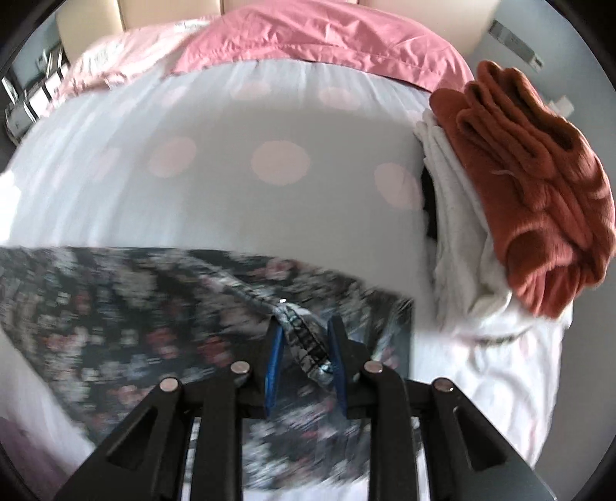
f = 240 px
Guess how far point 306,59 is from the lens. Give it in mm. That's 356 mm.
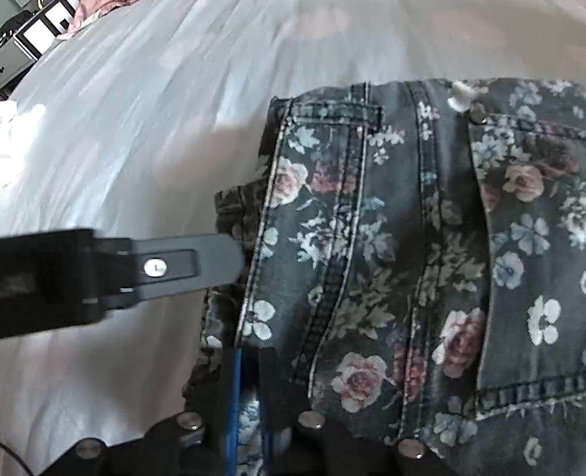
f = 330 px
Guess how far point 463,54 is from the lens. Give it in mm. That's 213 mm.
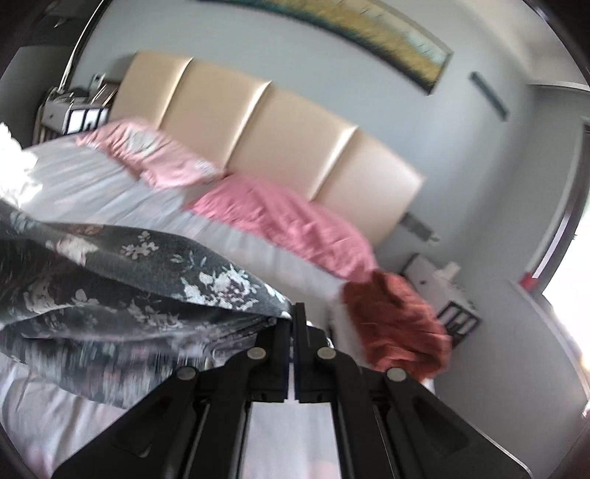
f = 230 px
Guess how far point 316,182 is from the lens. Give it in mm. That's 1043 mm.
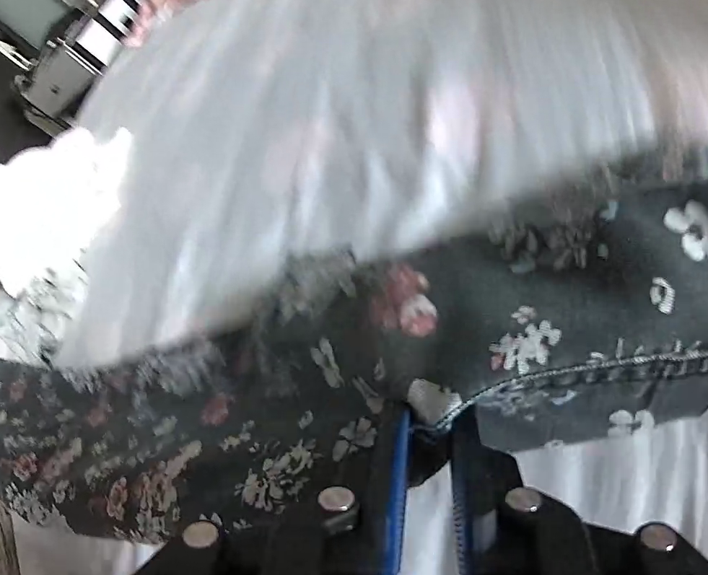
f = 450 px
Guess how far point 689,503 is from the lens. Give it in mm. That's 136 mm.
